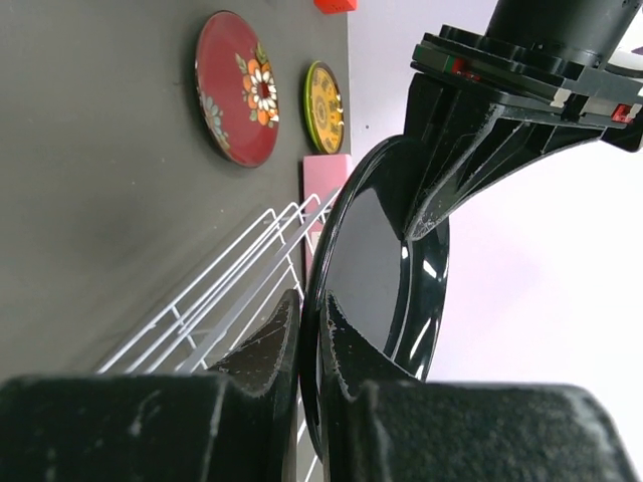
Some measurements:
farther from viewpoint the point at 109,178 vs the red flowered plate at pixel 238,87	the red flowered plate at pixel 238,87
the point at 416,141 camera distance	7 inches
viewer distance to the point at 441,295	10 inches
